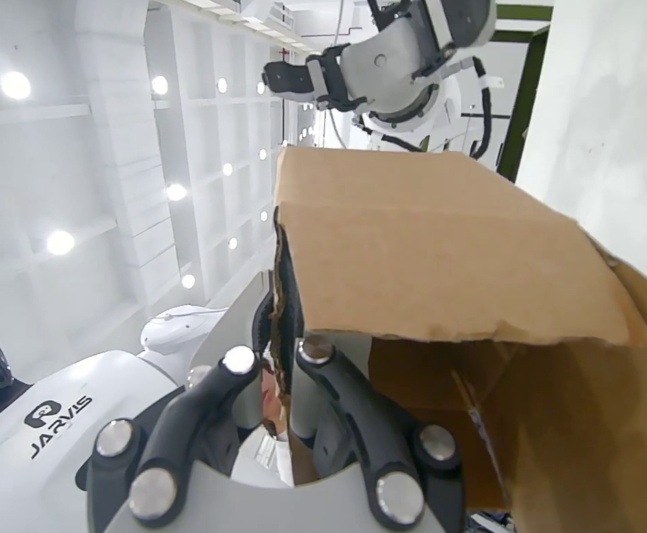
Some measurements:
camera to the spot at (173, 68) distance pls
A rough figure will do. Somewhere near 4.2 meters.
Depth estimate for the spot at (241, 127), please. A rough figure will do. Close to 5.7 meters.
what depth is the spot at (591, 40) at
A rough figure will do. Somewhere near 0.3 meters.
Does the spot at (63, 43) appear closer to the camera than the spot at (143, 145) in this picture? (Y/N) Y
How far from the spot at (143, 145) is the spot at (173, 68)? A rough figure will do. ~1.1 meters
Please report the distance between the lens and the spot at (180, 183). A rough figure will do. Maybe 4.7 meters.
